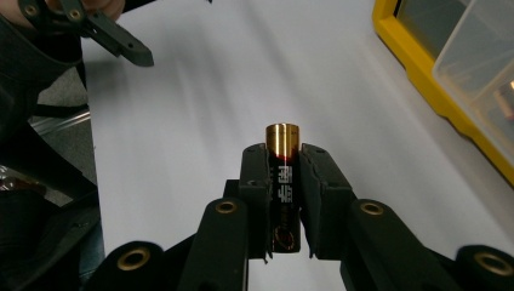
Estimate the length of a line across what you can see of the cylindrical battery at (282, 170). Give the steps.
Physical span ≈ 4.5 cm
Edge pixels: (282, 124), (284, 252)
Span in pixels = √((284 − 282)² + (252 − 124)²) = 128 px
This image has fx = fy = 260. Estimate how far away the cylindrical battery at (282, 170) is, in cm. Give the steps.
Distance = focal length × physical span ÷ span in pixels = 260 × 4.5 ÷ 128 = 9.1 cm
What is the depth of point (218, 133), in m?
0.277
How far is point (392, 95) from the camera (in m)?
0.264
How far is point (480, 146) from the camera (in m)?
0.214
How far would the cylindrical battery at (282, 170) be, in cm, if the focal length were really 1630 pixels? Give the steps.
Distance = focal length × physical span ÷ span in pixels = 1630 × 4.5 ÷ 128 = 57.3 cm
